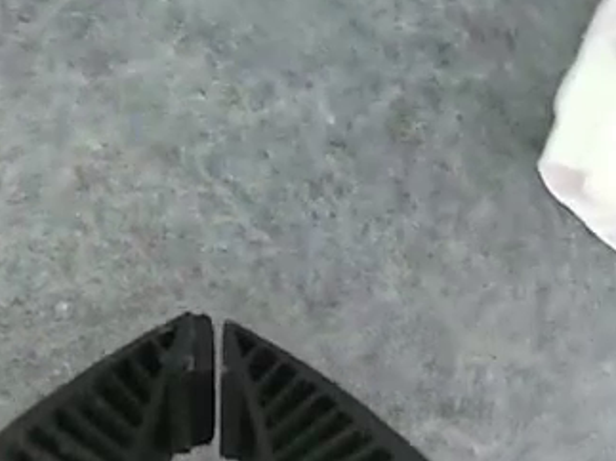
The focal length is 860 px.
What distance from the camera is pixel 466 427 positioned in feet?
0.88

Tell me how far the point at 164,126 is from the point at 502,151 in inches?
3.78

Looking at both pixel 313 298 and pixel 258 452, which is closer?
pixel 258 452

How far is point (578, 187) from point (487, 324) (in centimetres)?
5.2

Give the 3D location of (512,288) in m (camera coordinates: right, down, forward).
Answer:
(0.061, 0.017, 0.259)

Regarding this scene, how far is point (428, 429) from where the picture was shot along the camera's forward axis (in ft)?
0.87

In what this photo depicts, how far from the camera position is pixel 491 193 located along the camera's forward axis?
250 mm

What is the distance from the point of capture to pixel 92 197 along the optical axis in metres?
0.23

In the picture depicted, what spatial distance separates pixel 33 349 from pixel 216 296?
5.3 centimetres

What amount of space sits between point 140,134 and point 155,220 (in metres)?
0.02

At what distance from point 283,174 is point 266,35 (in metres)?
0.04

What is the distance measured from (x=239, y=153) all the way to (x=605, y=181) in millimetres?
95

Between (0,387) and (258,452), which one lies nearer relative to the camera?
(258,452)

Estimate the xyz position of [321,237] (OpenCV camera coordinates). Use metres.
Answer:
(0.004, 0.002, 0.244)

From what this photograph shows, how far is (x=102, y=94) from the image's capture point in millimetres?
224

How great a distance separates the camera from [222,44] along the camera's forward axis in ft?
0.74

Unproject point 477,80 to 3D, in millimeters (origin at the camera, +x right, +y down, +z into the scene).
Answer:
(47, -42, 241)

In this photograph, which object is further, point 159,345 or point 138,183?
point 138,183

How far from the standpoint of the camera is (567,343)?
0.877ft

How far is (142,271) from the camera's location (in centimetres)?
23.8

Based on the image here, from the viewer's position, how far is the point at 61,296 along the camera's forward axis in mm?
235
